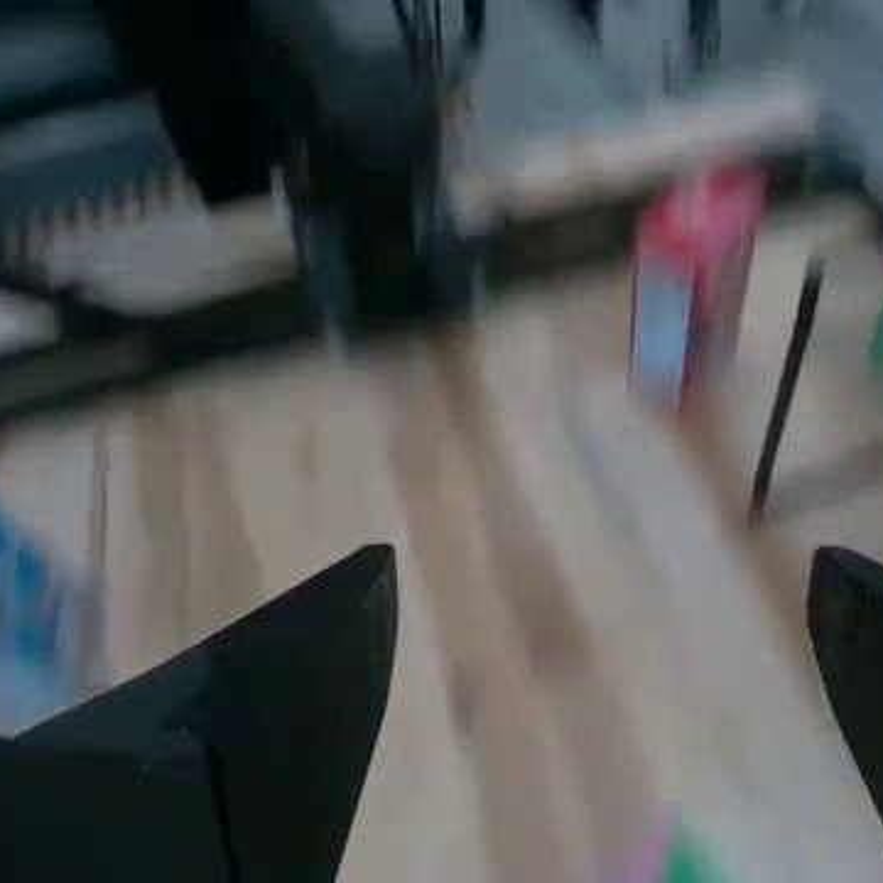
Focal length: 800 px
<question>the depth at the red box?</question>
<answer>Approx. 439 mm</answer>
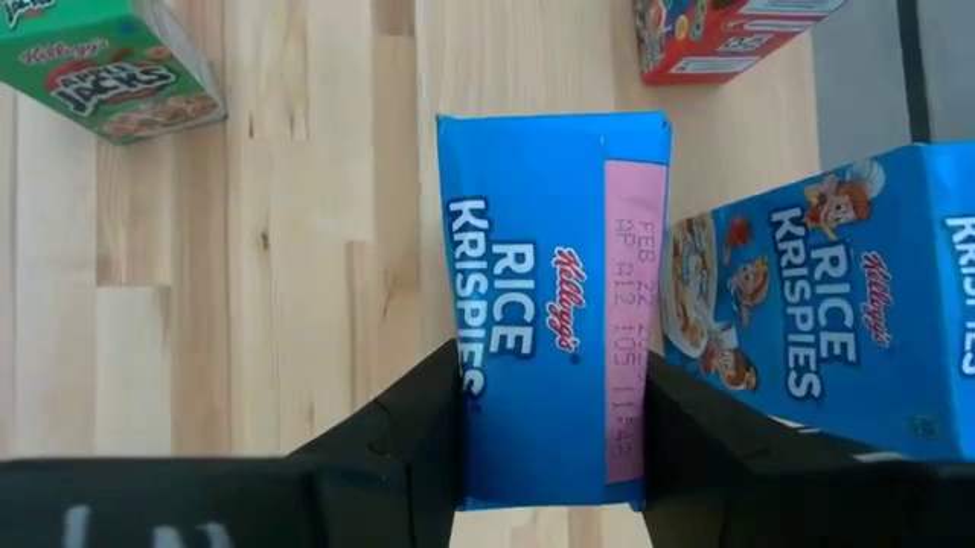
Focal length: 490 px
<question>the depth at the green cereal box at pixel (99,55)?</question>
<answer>Approx. 229 mm</answer>
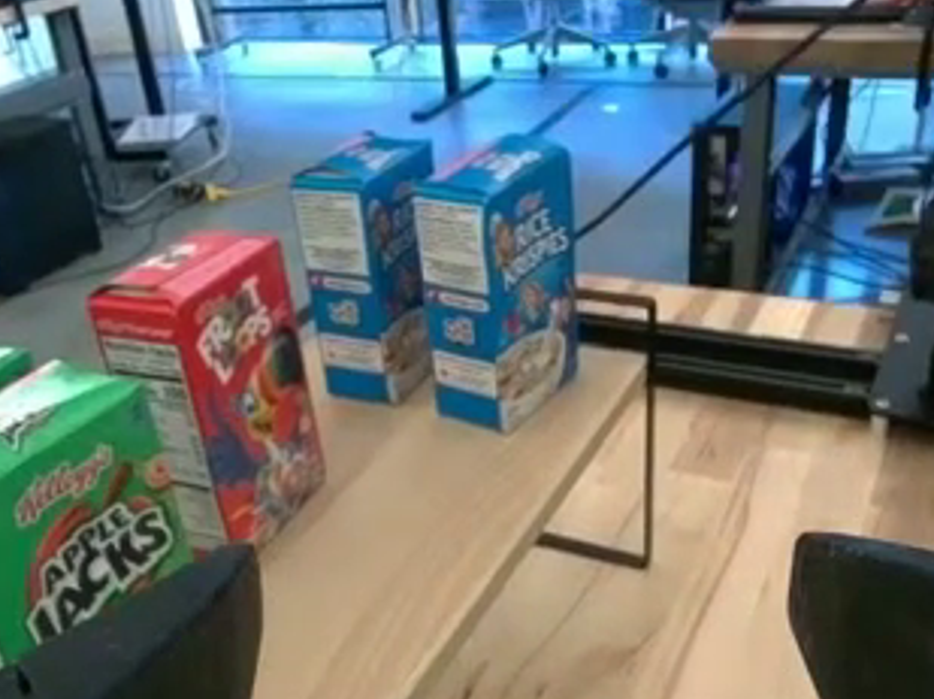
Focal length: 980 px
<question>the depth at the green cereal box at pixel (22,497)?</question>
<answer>Approx. 273 mm</answer>
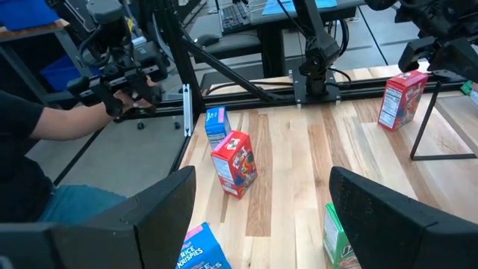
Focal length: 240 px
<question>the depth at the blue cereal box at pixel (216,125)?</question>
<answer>Approx. 510 mm</answer>
